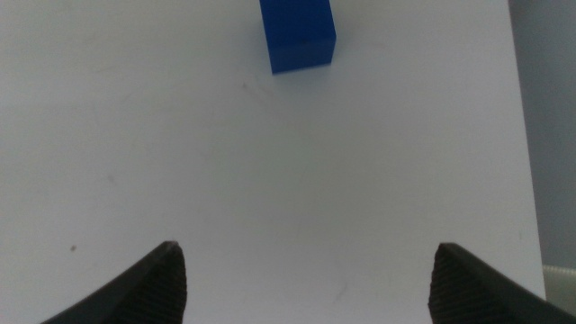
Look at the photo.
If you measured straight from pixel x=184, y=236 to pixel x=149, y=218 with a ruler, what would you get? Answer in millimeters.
Around 33 millimeters
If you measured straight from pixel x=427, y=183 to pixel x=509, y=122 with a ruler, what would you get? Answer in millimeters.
Around 85 millimeters
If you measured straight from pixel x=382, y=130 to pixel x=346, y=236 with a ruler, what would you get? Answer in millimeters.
Around 93 millimeters
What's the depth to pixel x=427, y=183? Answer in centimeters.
Around 33.3 centimeters
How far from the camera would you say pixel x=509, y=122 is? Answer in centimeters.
Around 33.7 centimeters
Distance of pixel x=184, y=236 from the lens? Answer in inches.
Around 13.2 inches
